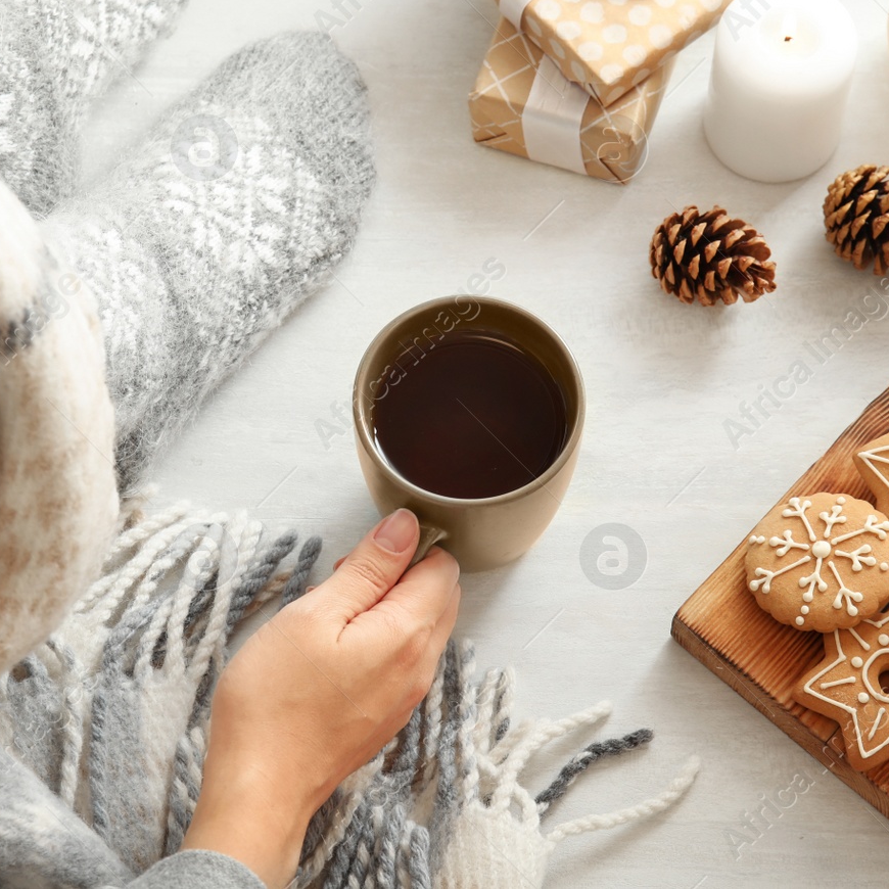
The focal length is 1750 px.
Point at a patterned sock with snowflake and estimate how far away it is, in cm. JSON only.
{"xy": [219, 225], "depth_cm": 76.9}
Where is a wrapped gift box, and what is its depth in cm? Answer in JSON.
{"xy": [559, 112], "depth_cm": 76.3}
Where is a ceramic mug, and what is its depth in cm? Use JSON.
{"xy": [445, 513], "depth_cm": 64.1}
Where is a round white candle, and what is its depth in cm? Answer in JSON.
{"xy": [780, 80], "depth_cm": 73.7}
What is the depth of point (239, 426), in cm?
76.2
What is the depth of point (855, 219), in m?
0.745
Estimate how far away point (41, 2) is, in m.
0.803
